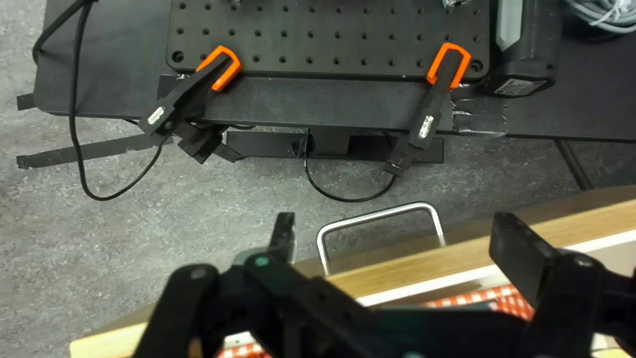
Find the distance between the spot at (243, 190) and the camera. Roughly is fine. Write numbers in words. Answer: One hundred eleven centimetres
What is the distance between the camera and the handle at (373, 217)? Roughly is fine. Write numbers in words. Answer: Thirty-two centimetres
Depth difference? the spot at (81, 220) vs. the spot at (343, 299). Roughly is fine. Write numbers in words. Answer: One hundred six centimetres
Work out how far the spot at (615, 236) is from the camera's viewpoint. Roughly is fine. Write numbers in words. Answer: Twenty-five centimetres
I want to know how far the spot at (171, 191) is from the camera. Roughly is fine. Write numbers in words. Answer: One hundred thirteen centimetres
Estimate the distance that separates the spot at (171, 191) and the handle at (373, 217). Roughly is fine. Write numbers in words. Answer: Ninety-five centimetres
